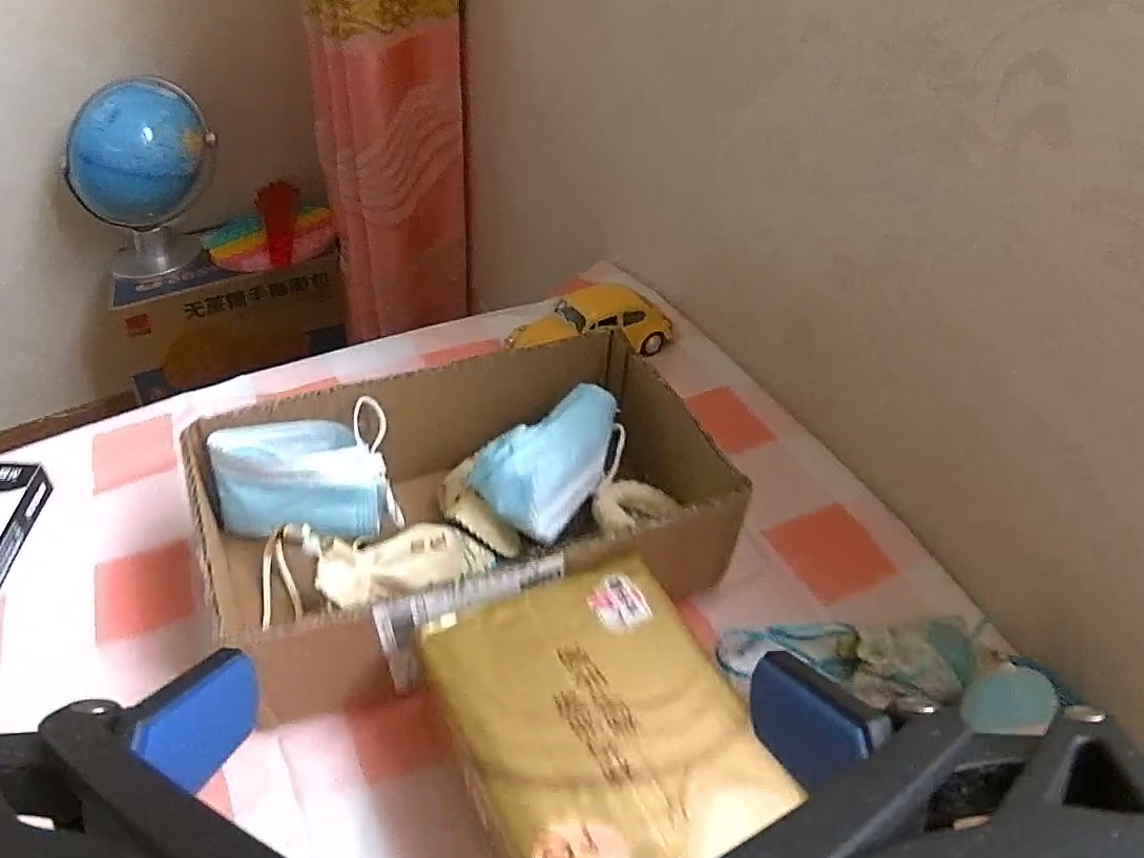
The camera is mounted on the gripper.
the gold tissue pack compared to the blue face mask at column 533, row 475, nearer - the gold tissue pack
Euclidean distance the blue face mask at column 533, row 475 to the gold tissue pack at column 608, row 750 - 14.1 cm
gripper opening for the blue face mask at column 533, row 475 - 4.6 cm
